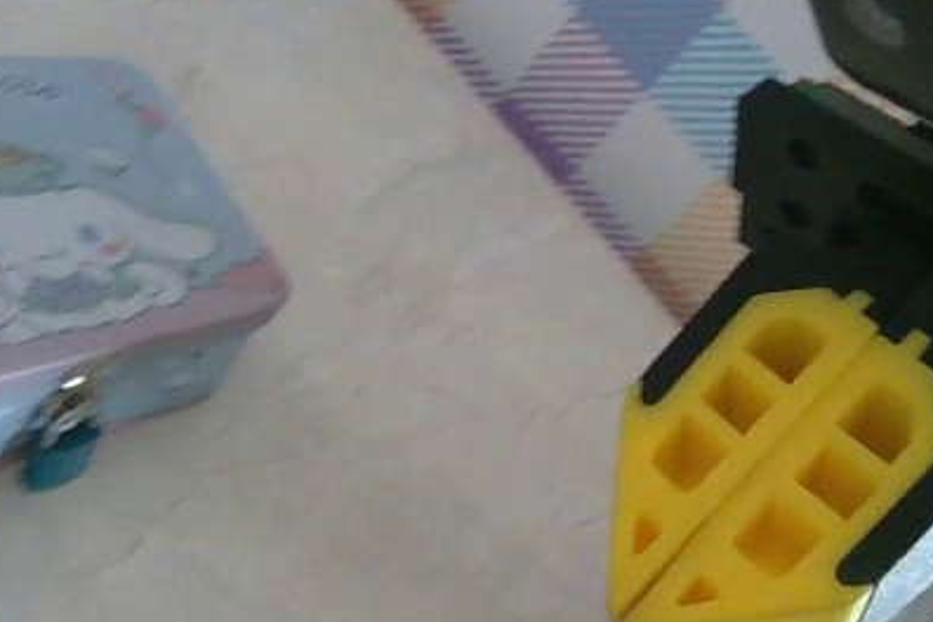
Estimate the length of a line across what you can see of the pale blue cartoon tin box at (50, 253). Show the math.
True span ≈ 16.2 cm
Edges: (50, 60), (50, 486)
Span in the image = 486 - 60 = 426 px
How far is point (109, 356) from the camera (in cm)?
30.6
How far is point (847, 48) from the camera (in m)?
0.132
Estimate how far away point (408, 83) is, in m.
0.662
